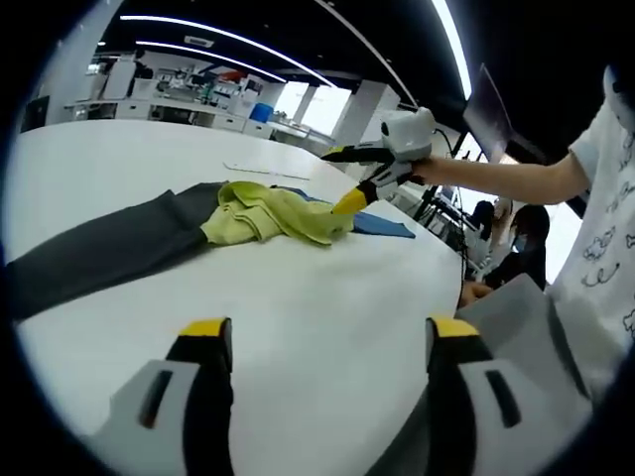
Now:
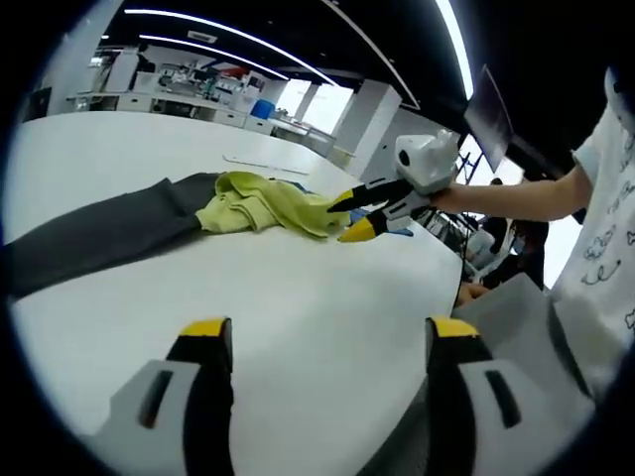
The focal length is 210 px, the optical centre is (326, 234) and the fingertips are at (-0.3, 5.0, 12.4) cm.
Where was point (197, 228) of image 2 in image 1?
[203, 241]
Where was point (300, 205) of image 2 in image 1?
[303, 213]
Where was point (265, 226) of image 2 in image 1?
[269, 236]
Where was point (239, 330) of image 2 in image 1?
[239, 333]
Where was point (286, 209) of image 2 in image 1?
[289, 218]
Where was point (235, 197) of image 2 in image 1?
[239, 208]
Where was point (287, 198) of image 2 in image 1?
[290, 207]
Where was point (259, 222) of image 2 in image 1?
[263, 232]
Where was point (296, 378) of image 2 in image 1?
[299, 383]
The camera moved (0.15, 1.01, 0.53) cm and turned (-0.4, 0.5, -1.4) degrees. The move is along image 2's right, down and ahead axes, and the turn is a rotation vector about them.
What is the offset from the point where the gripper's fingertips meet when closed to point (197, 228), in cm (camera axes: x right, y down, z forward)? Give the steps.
In image 1: (203, 241)
Lens distortion: too large to triangulate
Depth by eye ≈ 21.0 cm
Right of the camera ≈ -14.9 cm
Down from the camera ≈ -0.6 cm
Offset = (right, down, depth) − fingertips = (-14.9, -0.6, 21.0) − (-0.3, 5.0, 12.4) = (-14.6, -5.6, 8.6) cm
If I closed now, would that point be between the fingertips? no
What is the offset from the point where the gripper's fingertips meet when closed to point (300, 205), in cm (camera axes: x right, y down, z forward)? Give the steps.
In image 1: (303, 213)
Lens distortion: small
Without the rotation = (303, 213) rotated by (0.4, -0.5, 1.4) degrees = (302, 211)
Disparity in y = 211 − 205 = 6 px, too small to triangulate
Depth by eye ≈ 33.5 cm
Right of the camera ≈ -4.3 cm
Down from the camera ≈ -4.6 cm
Offset = (right, down, depth) − fingertips = (-4.3, -4.6, 33.5) − (-0.3, 5.0, 12.4) = (-4.0, -9.6, 21.1) cm
If I closed now, would that point be between the fingertips? no
